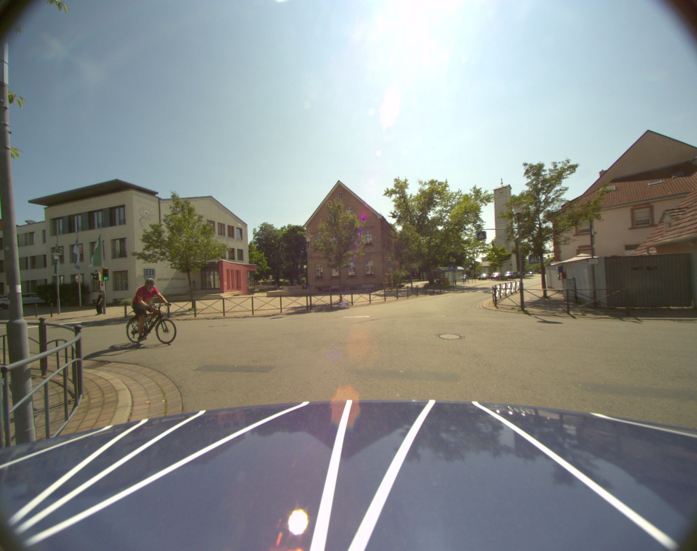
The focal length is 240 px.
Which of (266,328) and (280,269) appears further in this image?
(280,269)

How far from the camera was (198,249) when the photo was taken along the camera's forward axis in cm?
1520

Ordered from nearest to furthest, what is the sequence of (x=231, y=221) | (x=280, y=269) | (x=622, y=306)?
(x=622, y=306)
(x=231, y=221)
(x=280, y=269)

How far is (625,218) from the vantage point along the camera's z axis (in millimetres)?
21727

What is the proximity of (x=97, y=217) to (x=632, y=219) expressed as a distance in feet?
169

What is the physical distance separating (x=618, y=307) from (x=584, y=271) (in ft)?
5.70

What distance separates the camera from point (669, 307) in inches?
352

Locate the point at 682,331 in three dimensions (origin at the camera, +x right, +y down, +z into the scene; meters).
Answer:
(9.01, 1.44, 6.63)

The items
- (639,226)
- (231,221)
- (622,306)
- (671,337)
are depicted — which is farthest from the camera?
(231,221)

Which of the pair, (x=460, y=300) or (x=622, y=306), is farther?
(x=460, y=300)

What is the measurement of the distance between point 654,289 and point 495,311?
5.19 meters

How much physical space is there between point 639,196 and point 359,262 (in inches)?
1087

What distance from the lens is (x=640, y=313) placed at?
8.95m

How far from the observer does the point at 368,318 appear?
34.8 ft

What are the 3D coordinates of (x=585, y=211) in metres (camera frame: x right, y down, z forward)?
(12.15, -3.41, 12.60)

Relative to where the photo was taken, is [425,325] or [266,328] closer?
[425,325]

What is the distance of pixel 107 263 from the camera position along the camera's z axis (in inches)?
984

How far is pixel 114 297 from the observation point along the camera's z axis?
24.7m

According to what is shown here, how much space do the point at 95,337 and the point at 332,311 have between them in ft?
33.6

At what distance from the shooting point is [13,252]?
3523 centimetres

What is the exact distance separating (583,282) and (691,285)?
2780 millimetres

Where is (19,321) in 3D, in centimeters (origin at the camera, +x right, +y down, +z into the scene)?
(-2177, 287, 1614)

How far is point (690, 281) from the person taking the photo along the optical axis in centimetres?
875
